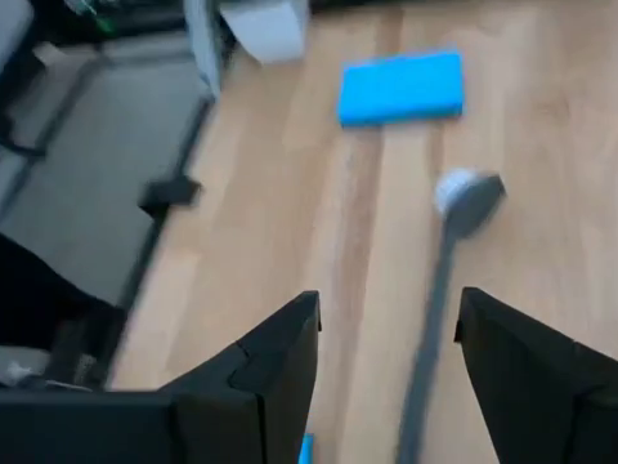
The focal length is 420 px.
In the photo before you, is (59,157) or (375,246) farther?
(59,157)

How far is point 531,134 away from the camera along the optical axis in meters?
0.301

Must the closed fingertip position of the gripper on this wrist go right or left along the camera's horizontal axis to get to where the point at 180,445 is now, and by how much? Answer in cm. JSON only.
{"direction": "left", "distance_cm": 3.2}

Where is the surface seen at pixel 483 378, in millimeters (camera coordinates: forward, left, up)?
(86, -38, -32)

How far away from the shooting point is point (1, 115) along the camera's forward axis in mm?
2025

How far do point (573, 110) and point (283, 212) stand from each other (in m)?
0.239

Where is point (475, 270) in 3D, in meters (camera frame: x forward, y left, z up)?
(0.268, -0.112, -0.025)

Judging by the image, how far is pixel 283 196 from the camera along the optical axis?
0.350 meters

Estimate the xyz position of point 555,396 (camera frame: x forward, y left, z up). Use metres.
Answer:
(0.060, -0.038, -0.025)

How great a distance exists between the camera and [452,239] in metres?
0.272

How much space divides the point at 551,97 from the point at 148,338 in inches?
14.42

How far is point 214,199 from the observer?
373mm

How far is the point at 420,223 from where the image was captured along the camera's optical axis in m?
0.298

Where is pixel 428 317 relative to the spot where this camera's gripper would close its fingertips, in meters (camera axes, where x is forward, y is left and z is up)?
(0.150, -0.056, -0.035)

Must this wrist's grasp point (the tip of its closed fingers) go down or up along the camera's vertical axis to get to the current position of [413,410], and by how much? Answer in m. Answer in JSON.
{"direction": "down", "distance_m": 0.083}

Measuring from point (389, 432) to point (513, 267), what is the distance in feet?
0.427

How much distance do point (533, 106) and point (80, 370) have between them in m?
0.386

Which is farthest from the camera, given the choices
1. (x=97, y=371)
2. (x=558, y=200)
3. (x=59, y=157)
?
(x=59, y=157)

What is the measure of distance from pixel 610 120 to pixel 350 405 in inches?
10.81

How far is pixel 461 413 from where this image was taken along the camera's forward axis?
0.232m

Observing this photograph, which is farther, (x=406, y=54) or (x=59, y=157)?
(x=59, y=157)

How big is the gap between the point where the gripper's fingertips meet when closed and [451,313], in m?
0.172

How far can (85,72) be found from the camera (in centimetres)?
220.2

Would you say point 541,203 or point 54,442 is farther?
point 541,203

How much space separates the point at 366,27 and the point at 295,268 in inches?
10.48

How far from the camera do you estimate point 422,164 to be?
1.052ft

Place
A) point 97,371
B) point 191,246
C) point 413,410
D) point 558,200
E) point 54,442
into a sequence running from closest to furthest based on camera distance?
point 54,442, point 413,410, point 558,200, point 97,371, point 191,246
